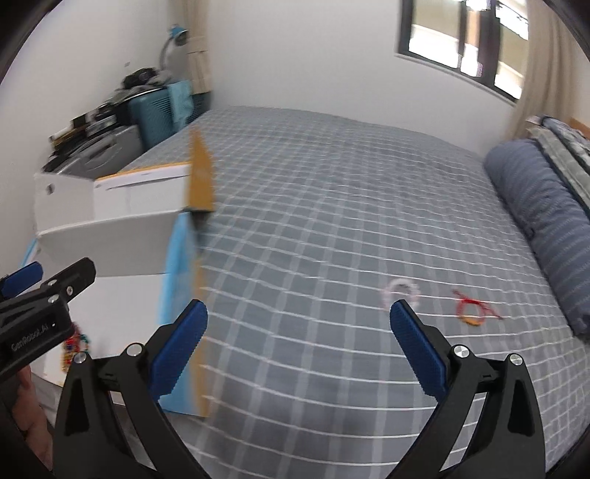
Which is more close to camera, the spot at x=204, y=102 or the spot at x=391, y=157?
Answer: spot at x=391, y=157
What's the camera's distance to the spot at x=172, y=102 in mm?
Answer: 809
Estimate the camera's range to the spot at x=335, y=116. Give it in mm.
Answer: 987
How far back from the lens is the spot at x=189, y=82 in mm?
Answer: 870
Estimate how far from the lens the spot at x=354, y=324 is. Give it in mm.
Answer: 291
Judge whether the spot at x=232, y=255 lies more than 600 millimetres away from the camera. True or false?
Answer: false
